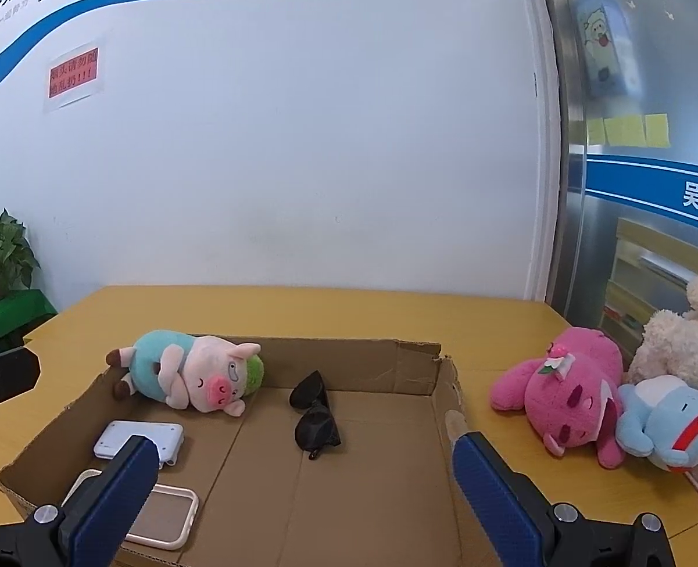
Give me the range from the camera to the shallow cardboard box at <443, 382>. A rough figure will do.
around 44 cm
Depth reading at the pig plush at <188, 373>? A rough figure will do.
around 39 cm
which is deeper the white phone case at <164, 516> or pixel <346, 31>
pixel <346, 31>
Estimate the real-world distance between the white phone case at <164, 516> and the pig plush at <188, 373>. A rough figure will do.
around 18 cm
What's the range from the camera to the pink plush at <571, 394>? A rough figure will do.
around 35 cm
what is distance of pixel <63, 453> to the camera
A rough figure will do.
around 25 cm
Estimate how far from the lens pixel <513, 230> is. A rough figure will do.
around 88 cm
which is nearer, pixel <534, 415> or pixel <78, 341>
pixel <534, 415>
